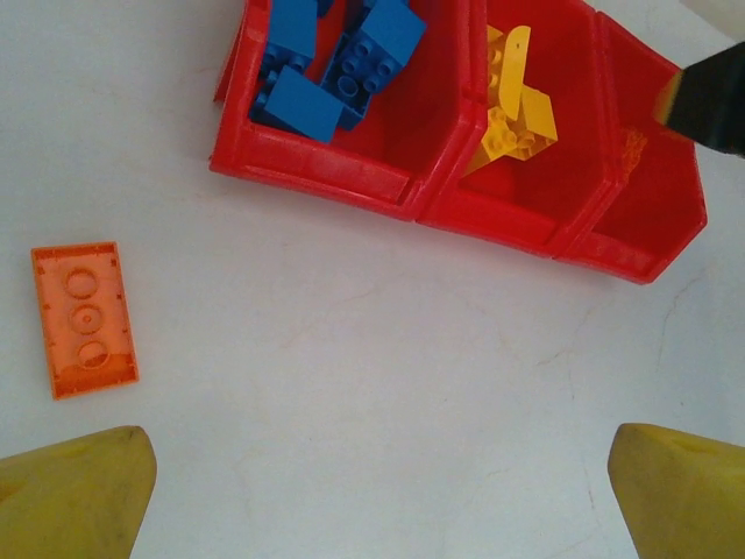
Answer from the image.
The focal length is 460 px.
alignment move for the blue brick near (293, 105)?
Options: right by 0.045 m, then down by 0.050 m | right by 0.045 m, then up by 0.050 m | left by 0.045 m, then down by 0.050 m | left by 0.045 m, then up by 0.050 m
left by 0.045 m, then up by 0.050 m
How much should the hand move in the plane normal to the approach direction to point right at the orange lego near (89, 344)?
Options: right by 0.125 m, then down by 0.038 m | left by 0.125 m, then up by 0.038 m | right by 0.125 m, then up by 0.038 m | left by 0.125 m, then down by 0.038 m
left by 0.125 m, then down by 0.038 m
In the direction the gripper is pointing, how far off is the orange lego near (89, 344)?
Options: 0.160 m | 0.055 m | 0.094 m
0.094 m
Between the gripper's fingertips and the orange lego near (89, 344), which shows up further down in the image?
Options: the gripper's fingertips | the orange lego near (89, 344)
the gripper's fingertips
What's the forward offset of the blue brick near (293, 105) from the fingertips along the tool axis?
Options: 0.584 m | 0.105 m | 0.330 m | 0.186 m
0.186 m
